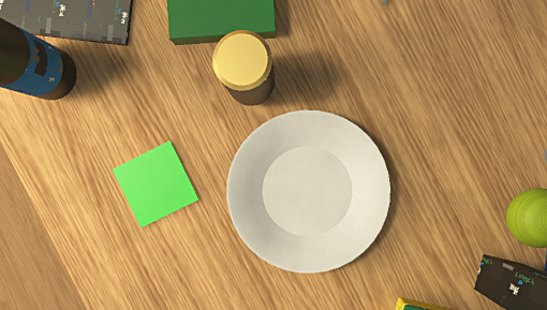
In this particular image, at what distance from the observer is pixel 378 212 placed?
1.970 feet

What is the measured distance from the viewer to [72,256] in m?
0.625

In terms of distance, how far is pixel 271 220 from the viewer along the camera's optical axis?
0.617m

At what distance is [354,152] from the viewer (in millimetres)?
609

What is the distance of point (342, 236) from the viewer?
1.998 feet

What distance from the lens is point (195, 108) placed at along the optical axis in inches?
24.64

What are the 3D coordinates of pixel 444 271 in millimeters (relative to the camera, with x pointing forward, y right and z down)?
(616, 191, 131)

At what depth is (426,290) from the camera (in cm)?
61.6

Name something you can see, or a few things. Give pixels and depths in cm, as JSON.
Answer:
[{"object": "plate", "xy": [308, 191], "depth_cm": 61.7}]

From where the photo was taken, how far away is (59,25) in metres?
0.621
